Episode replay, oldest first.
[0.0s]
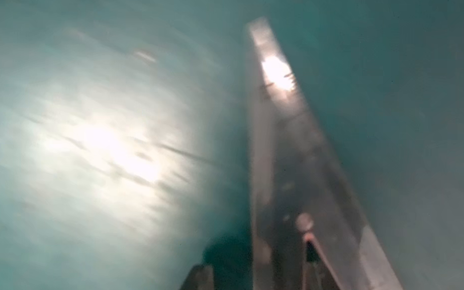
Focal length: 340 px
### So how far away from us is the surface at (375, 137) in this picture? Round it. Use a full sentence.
The estimated depth of the surface at (375, 137) from the camera is 9 cm.

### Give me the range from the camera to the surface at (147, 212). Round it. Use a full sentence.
From where the picture was taken, the surface at (147, 212) is about 10 cm away.

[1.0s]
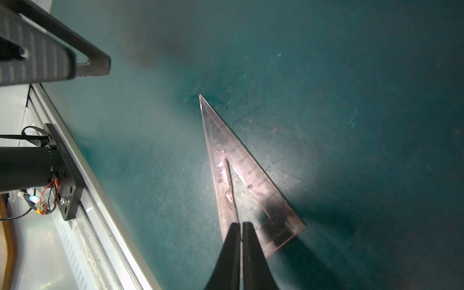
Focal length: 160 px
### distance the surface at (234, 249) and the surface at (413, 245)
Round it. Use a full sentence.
A string stretched from the surface at (234, 249) to the surface at (413, 245) would measure 9 cm.

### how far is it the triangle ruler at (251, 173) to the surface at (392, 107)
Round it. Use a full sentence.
The estimated distance from the surface at (392, 107) to the triangle ruler at (251, 173) is 9 cm.

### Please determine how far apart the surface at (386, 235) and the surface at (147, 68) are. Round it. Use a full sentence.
Between the surface at (386, 235) and the surface at (147, 68), the distance is 24 cm.

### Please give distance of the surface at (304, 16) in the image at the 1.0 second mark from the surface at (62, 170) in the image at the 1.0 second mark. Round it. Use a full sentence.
Measured point to point, the surface at (304, 16) in the image at the 1.0 second mark and the surface at (62, 170) in the image at the 1.0 second mark are 36 cm apart.

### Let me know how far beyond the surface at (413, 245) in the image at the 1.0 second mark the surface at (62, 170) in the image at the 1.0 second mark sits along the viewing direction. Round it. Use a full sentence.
From the viewpoint, the surface at (62, 170) in the image at the 1.0 second mark is farther than the surface at (413, 245) in the image at the 1.0 second mark by approximately 17 cm.

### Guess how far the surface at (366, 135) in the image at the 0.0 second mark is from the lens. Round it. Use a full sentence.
The camera depth at the surface at (366, 135) in the image at the 0.0 second mark is 9 cm.

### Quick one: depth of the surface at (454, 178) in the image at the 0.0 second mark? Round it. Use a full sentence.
The surface at (454, 178) in the image at the 0.0 second mark sits 9 cm from the camera.

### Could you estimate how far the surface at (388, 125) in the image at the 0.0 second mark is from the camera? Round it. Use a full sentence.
Looking through the camera, the surface at (388, 125) in the image at the 0.0 second mark is about 9 cm away.

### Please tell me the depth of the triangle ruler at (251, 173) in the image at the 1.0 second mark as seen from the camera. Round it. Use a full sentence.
The depth of the triangle ruler at (251, 173) in the image at the 1.0 second mark is 12 cm.

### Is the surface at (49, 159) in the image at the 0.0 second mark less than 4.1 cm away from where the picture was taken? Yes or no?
No

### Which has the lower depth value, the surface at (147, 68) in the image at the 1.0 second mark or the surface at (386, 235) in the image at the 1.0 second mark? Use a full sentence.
In the depth comparison of the surface at (147, 68) in the image at the 1.0 second mark and the surface at (386, 235) in the image at the 1.0 second mark, the closer one is the surface at (386, 235) in the image at the 1.0 second mark.

